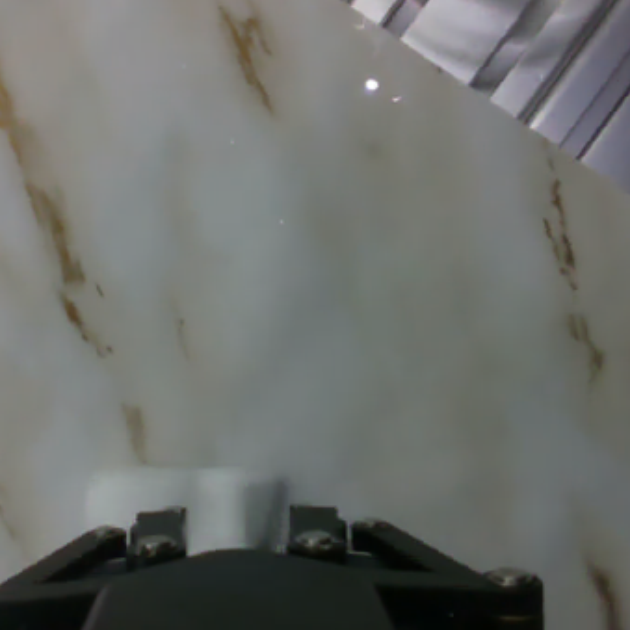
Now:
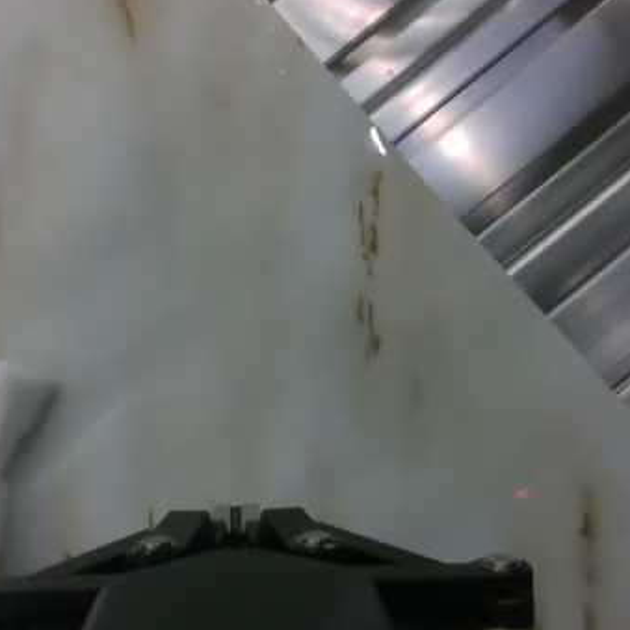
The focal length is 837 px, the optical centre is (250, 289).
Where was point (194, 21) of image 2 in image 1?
[328, 76]
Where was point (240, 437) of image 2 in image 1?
[484, 486]
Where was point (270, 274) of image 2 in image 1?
[470, 311]
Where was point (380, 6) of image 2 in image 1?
[510, 14]
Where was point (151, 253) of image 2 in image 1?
[344, 320]
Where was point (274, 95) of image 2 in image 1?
[427, 130]
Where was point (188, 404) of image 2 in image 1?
[422, 465]
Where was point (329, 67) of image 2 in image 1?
[475, 87]
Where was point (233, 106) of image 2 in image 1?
[389, 152]
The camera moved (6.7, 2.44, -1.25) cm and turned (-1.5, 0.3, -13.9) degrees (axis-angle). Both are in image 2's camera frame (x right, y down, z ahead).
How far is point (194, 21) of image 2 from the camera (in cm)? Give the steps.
Same point in image 1: (328, 76)
Lens distortion: small
Without the rotation = (328, 76) rotated by (1.5, -0.3, 13.9) degrees = (376, 78)
Disparity in x = 376 − 194 = 182 px
Pixels from centre = 376 − 250 = 126 px
Depth = (focal length × move right − pixels from centre × move ahead) ÷ disparity = (837 × 6.7 − 126 × (-1.25)) ÷ 182 = (5607.9 − (-157.5)) ÷ 182 = 5765.4 ÷ 182 = 31.7 cm
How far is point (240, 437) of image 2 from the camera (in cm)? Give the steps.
Same point in image 1: (484, 486)
Lens distortion: small
Without the rotation = (484, 486) rotated by (1.5, -0.3, 13.9) degrees = (427, 512)
Disparity in x = 427 − 240 = 187 px
Pixels from centre = 427 − 250 = 177 px
Depth = (focal length × move right − pixels from centre × move ahead) ÷ disparity = (837 × 6.7 − 177 × (-1.25)) ÷ 187 = (5607.9 − (-221.25)) ÷ 187 = 5829.15 ÷ 187 = 31.2 cm
